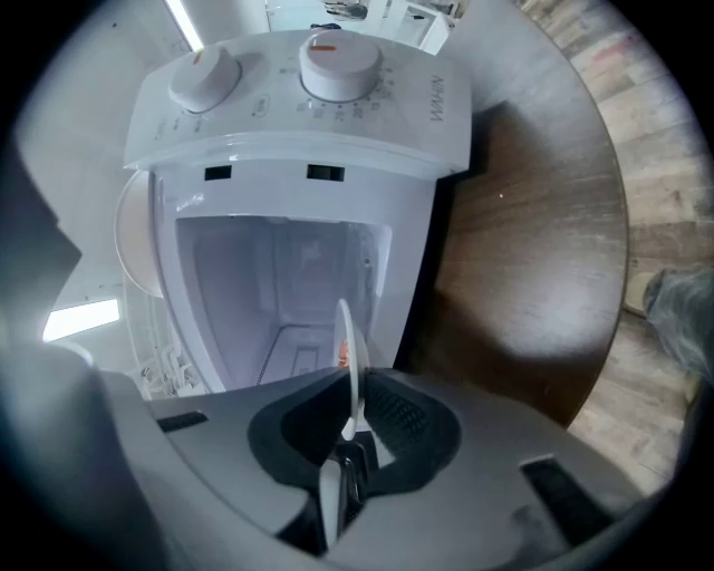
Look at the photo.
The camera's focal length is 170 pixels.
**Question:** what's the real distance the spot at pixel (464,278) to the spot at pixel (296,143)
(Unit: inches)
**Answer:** ~5.3in

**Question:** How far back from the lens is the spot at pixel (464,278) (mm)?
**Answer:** Around 106mm.

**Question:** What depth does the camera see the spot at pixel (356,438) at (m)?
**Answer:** Looks like 0.197m.

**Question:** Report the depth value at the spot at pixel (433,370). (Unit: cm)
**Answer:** It's 12.9cm away.

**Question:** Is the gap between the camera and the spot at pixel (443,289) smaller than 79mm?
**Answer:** no

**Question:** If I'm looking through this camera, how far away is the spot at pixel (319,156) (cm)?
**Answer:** Its depth is about 9.0cm.

